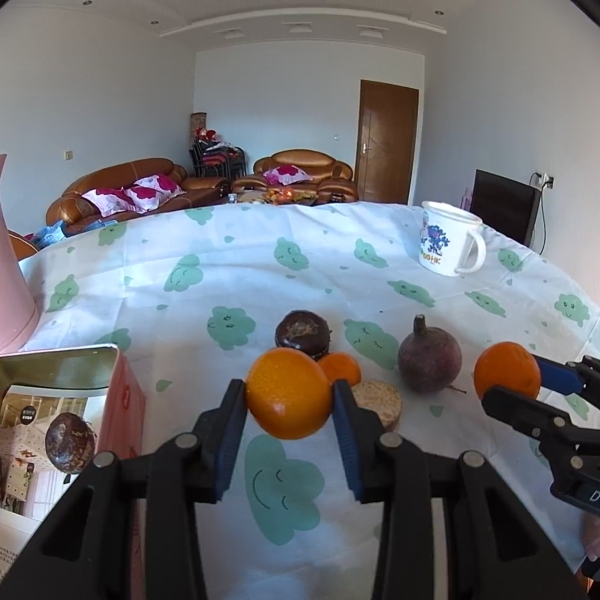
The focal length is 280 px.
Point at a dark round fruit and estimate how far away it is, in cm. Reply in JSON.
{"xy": [303, 330], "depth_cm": 21.5}
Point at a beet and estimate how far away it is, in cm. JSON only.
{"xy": [429, 357], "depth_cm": 17.4}
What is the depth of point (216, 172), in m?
3.46
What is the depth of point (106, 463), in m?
0.06
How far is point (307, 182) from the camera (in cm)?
315.9
